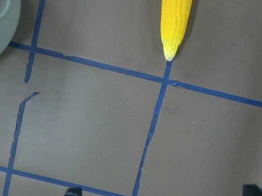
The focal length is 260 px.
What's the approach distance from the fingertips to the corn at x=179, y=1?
It's 0.275 m.
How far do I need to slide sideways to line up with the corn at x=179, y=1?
Approximately 0.046 m to the right.
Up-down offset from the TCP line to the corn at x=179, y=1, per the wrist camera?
It's 0.182 m up.
